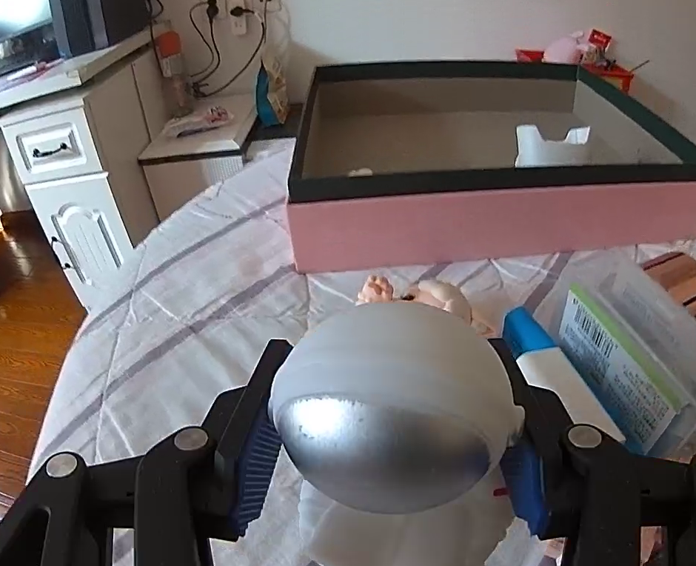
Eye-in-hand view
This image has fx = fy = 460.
point (351, 4) vs point (98, 376), which is further away
point (351, 4)
Does point (317, 7) appear deeper in the image than point (474, 64)?
yes
Can you see whether point (675, 172) or point (557, 76) is farther from the camera?
point (557, 76)
How far away from the viewer does point (492, 144) sit in centimeters? Number only.
36.7
Quick check: how far is point (98, 376) from point (317, 7) in centimeters? Number only.
128.9
